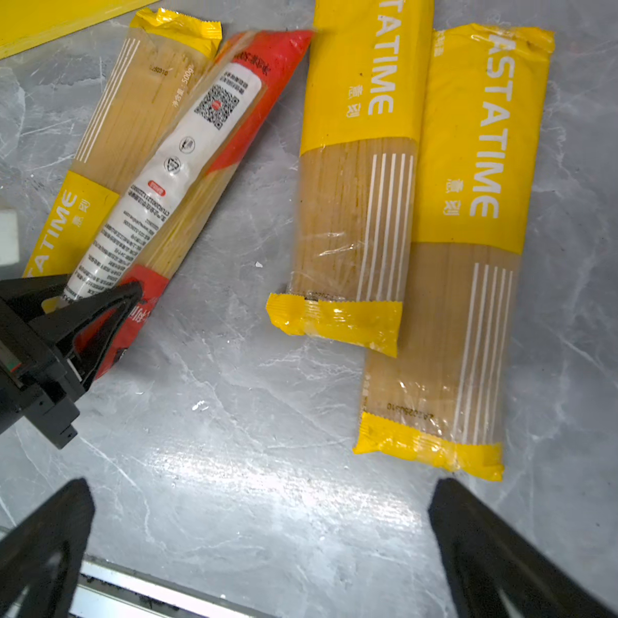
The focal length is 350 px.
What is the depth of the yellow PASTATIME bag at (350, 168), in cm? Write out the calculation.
Physical size ≈ 7.6 cm
Endpoints: (301, 161), (413, 178)
Apparent size = √((413 − 301)² + (178 − 161)²) = 113 px
Distance = focal length × physical size / apparent size = 350 × 7.6 / 113 = 23.5 cm
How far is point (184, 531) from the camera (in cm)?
26.4
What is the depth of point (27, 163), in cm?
35.2
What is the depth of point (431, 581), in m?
0.218
